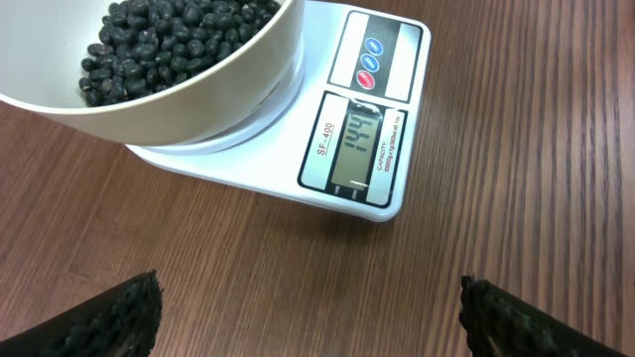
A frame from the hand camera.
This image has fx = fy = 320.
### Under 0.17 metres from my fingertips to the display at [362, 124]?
yep

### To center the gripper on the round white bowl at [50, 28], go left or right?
left

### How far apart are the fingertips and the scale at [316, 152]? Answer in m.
0.114

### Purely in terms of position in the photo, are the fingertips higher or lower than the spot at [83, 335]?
higher

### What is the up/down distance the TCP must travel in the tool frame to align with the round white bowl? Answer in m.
0.070 up

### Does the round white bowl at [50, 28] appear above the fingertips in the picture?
yep

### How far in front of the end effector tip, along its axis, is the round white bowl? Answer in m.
0.139

